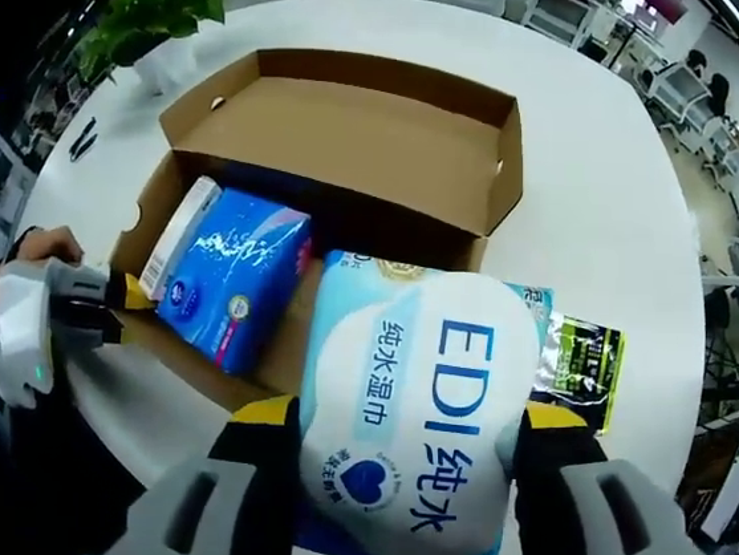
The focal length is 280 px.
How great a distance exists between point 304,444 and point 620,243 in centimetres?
40.1

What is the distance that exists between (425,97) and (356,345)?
10.01 inches

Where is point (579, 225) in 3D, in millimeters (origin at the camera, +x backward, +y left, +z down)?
(-263, -250, -64)

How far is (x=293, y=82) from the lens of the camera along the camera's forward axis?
25.3 centimetres

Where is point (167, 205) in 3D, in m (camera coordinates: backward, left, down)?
(-0.227, 0.211, -0.073)

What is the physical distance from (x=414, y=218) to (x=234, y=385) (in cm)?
18.0

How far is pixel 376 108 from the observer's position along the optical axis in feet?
0.744

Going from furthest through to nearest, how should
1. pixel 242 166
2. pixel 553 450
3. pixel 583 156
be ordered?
pixel 583 156
pixel 242 166
pixel 553 450

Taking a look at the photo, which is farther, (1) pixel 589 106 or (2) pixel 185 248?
(1) pixel 589 106

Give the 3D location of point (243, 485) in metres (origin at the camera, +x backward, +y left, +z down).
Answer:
(-0.053, 0.035, 0.054)

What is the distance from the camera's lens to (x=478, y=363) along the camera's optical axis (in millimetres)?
79

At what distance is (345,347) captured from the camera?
0.283 feet

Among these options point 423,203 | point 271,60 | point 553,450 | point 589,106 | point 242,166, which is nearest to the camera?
point 553,450

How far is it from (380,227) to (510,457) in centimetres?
16.5

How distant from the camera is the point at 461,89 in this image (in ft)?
0.695

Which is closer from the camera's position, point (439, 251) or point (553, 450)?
point (553, 450)

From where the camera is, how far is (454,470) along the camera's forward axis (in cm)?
7.0

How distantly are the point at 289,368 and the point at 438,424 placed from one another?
0.597 feet

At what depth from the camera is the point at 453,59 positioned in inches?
14.52

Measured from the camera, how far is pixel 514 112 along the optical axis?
0.195m

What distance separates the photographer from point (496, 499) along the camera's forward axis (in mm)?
64

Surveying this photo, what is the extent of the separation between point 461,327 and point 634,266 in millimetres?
357

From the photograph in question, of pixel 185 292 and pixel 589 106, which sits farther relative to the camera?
pixel 589 106
